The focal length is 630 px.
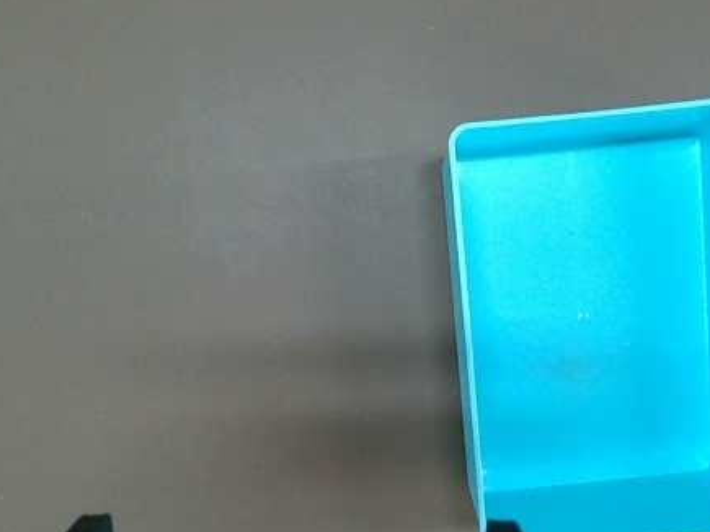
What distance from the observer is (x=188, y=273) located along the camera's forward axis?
21.52 inches

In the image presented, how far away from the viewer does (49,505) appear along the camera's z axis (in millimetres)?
553

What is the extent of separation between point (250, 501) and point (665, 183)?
0.46 m

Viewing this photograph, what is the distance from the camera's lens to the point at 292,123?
1.782 ft

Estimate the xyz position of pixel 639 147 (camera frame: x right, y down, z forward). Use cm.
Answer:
(24.1, -10.0, 54.4)

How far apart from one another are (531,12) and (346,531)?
477 mm

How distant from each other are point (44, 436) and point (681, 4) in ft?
2.18

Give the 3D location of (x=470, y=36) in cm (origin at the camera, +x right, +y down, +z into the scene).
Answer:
(9.7, -19.2, 54.2)

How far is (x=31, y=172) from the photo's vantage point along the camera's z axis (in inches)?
21.34

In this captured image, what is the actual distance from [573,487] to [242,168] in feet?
1.32

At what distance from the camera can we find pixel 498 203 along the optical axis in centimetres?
54.5

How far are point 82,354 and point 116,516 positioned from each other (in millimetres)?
150

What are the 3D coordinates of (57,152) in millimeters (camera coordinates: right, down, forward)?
(-254, -97, 542)

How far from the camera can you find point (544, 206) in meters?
0.55

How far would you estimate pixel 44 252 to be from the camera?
1.787ft

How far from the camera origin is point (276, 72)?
542mm

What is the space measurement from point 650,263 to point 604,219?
56 millimetres

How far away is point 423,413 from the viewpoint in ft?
1.81
